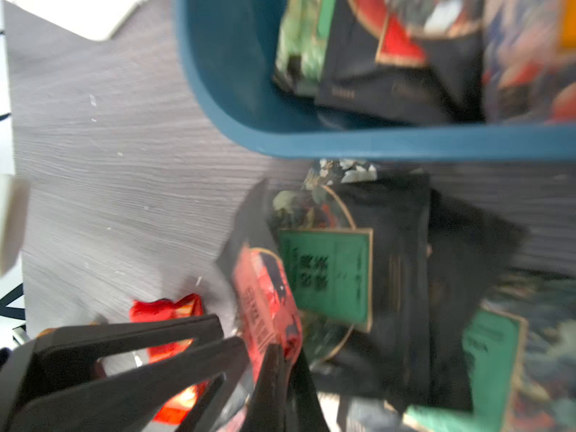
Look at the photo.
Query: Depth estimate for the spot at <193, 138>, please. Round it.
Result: 7 in
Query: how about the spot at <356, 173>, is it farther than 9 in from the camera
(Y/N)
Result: N
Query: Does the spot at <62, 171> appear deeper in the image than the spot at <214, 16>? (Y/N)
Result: Y
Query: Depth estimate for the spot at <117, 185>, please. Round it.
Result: 9 in
